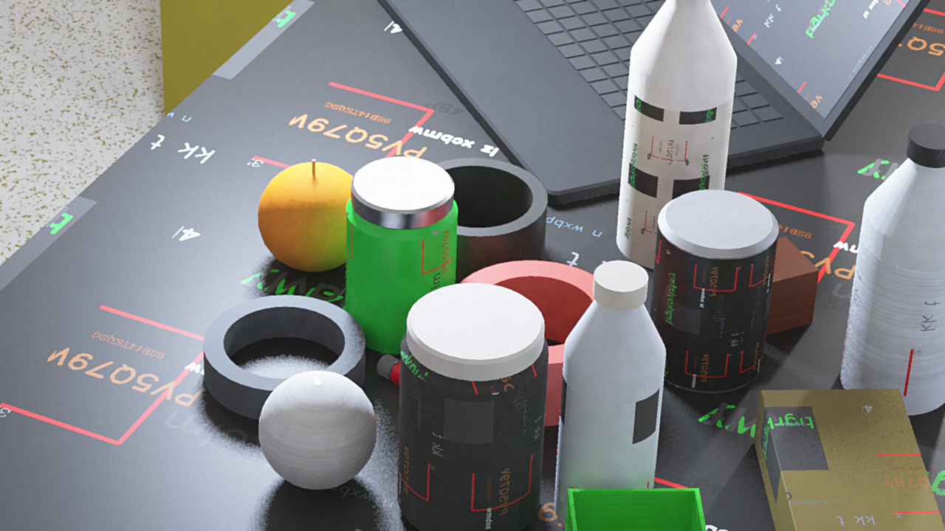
How do the bottle located at 902,281 and the laptop located at 581,66 compare, which is closer to the camera? Answer in a sentence. Answer: The bottle is closer.
is the point at 85,304 behind the point at 650,7 depth-wise
True or false? Answer: False
How far from the laptop located at 581,66 is the point at 650,7? Answer in a sentence. Answer: It's about 0.11 m.
Based on this photo, what's the distance between the point at 831,442 and the bottle located at 902,281? Answer in a sentence. Answer: It comes to 0.11 m.
Along the viewing direction, how far away is the jar located at 397,245? Tell me briefly. Answer: About 1.58 m from the camera.
What distance is there between the jar located at 397,245 and the point at 407,439? Tell me briefly. Answer: About 0.16 m, straight-line.
